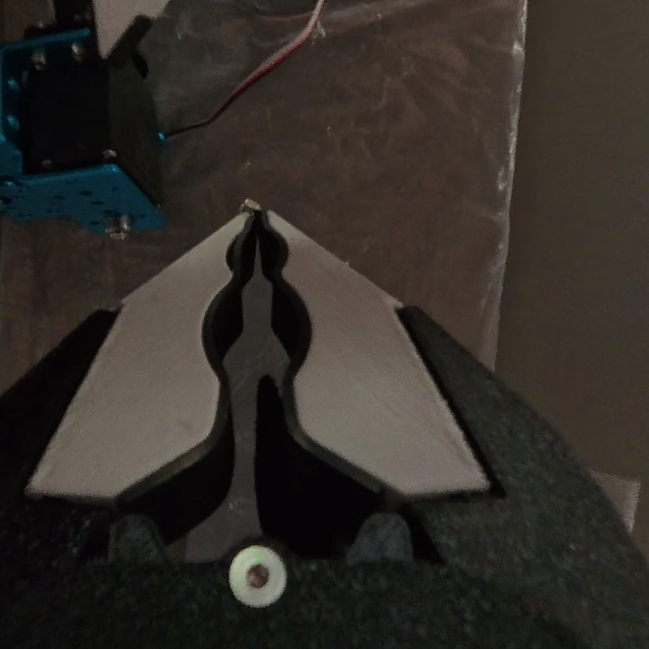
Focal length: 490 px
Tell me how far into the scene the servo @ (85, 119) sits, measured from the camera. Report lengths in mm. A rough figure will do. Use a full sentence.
Seen from the camera, the servo @ (85, 119) lies at a depth of 103 millimetres.

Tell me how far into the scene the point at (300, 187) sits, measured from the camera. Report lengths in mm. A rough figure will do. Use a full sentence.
Seen from the camera, the point at (300, 187) lies at a depth of 166 millimetres.

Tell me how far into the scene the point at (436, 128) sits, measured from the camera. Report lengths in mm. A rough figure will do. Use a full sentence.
Seen from the camera, the point at (436, 128) lies at a depth of 167 millimetres.

